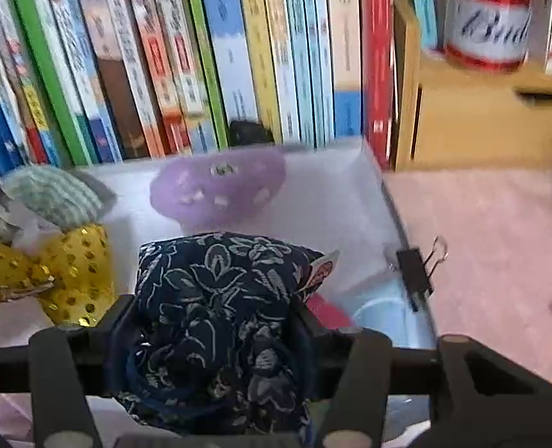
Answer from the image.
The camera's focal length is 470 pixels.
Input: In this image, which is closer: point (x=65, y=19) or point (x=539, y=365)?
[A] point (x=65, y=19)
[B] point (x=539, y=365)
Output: [B]
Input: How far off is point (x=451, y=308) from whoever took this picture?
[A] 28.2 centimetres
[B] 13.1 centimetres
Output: [A]
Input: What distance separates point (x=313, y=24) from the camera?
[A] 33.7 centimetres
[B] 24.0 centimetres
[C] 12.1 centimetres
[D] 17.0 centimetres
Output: [A]
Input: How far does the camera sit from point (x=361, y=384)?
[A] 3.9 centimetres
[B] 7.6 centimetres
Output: [B]
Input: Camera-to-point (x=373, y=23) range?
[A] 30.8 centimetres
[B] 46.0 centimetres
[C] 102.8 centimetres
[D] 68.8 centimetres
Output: [A]
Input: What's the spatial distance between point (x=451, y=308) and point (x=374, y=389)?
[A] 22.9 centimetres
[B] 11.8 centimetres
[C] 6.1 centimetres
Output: [A]
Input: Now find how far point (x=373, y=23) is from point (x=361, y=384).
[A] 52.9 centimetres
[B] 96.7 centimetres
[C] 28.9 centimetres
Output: [C]
